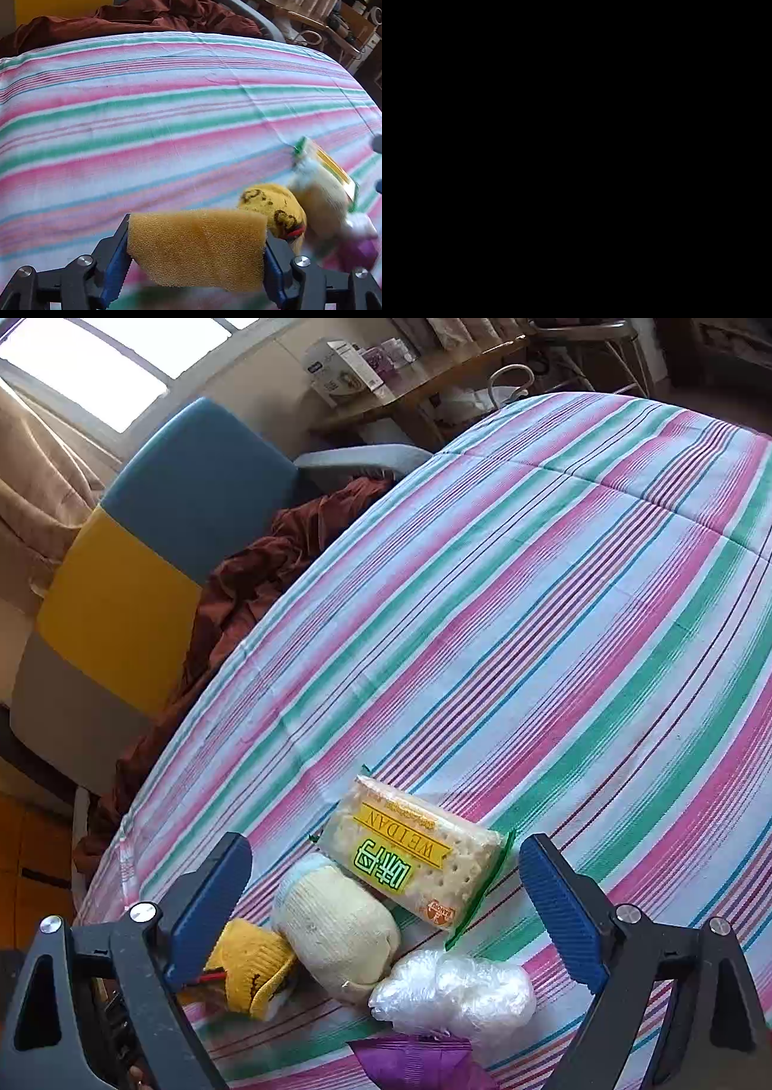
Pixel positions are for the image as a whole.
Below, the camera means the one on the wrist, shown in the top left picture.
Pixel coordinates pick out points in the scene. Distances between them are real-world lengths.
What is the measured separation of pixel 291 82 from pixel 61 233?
0.399 metres

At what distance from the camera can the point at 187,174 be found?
0.191m

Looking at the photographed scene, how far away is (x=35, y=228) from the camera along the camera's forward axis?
12.7cm

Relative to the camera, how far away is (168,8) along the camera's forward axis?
1.410ft

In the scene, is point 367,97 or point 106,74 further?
point 367,97

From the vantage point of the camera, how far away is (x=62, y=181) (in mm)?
155

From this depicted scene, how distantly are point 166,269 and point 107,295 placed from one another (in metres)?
0.033

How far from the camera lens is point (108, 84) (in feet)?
0.751

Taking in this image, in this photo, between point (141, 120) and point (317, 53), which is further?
point (317, 53)

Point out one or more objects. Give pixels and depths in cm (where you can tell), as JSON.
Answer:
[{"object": "cream sock roll", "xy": [321, 199], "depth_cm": 17.0}, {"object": "yellow sponge", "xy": [197, 252], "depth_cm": 8.7}, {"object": "cracker packet", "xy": [328, 163]}]

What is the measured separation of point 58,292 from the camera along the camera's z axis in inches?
2.25

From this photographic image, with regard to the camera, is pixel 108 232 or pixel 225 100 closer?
pixel 108 232

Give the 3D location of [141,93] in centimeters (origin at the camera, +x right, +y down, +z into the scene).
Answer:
(-5.6, -6.9, 23.3)

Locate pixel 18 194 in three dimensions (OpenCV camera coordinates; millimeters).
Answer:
(-143, 32, 136)

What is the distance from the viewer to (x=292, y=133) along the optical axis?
26.7cm

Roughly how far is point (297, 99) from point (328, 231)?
0.748 ft

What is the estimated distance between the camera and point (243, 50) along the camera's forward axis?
1.193 feet

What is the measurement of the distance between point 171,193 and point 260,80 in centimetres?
24.2
